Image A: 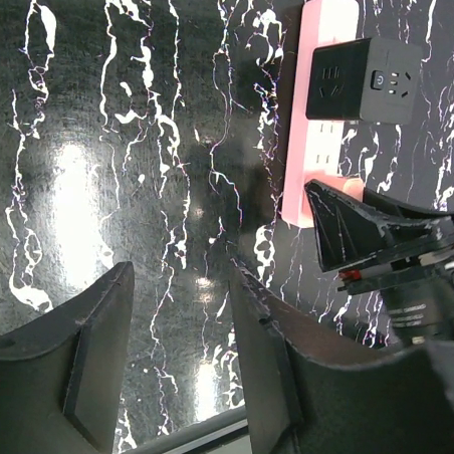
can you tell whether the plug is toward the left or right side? right
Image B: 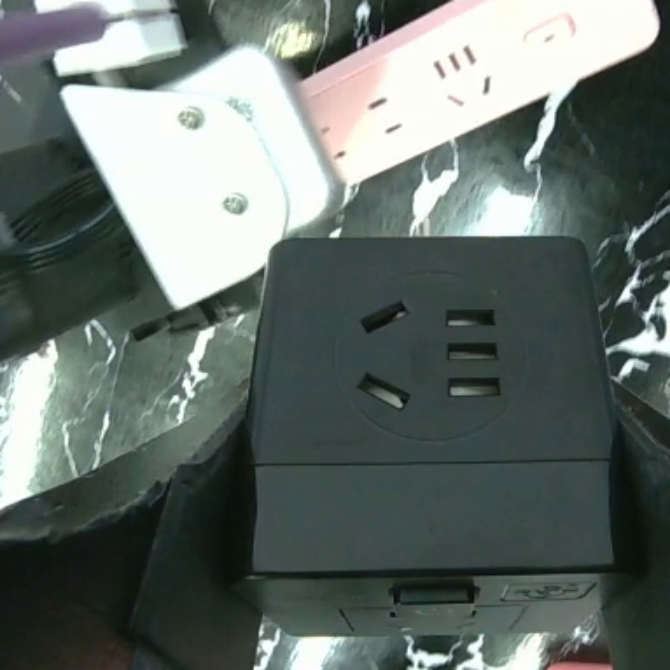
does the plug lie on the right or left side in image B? right
